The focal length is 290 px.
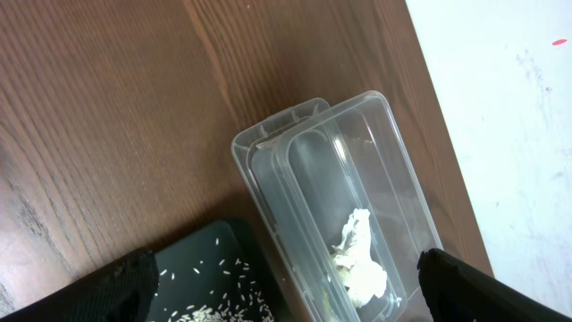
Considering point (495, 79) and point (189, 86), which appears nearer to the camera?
point (189, 86)

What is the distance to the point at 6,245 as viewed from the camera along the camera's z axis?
0.227 m

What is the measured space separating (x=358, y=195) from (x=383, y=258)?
0.328 ft

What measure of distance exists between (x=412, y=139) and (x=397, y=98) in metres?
0.069

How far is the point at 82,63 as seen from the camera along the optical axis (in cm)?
25.7

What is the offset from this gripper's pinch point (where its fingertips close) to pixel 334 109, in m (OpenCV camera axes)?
(0.042, -0.081, 0.165)

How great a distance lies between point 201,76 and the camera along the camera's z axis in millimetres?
309

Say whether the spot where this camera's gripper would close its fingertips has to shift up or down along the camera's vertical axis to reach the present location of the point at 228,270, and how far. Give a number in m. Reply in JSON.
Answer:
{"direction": "down", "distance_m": 0.081}

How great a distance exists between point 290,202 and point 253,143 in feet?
0.351

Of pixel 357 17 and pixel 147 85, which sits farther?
pixel 357 17

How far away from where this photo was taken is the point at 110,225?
0.261m

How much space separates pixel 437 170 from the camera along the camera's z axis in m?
0.488

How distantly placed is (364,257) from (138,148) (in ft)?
0.915

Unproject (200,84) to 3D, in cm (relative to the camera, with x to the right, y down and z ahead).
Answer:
(-9.3, -8.2, 30.8)

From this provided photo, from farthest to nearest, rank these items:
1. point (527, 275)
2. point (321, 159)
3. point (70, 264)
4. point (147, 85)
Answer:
point (527, 275) > point (321, 159) > point (147, 85) > point (70, 264)

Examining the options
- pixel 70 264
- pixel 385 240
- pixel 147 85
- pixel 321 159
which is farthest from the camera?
pixel 385 240

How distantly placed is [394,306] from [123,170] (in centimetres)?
39.3

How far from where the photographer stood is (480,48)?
419 mm

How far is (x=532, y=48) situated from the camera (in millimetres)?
373

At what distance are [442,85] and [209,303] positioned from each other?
47.5 centimetres

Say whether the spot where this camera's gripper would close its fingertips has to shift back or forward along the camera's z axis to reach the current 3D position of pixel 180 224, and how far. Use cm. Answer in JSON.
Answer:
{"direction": "forward", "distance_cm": 19.5}

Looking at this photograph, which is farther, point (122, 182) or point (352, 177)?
point (352, 177)

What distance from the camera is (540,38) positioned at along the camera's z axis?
14.29 inches

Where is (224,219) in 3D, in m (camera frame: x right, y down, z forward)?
(-0.068, 0.061, 0.309)

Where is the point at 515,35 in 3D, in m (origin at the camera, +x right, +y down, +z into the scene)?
(0.301, -0.168, 0.381)

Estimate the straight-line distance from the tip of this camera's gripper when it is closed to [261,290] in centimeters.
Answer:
25.4

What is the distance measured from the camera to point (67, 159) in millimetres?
248
